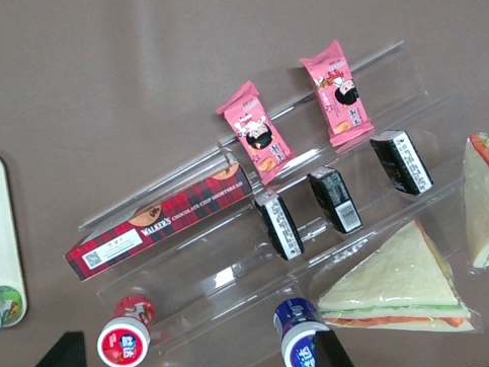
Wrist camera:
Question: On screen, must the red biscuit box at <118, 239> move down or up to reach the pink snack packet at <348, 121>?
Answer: Up

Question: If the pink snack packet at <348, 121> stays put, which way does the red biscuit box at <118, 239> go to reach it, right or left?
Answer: Right

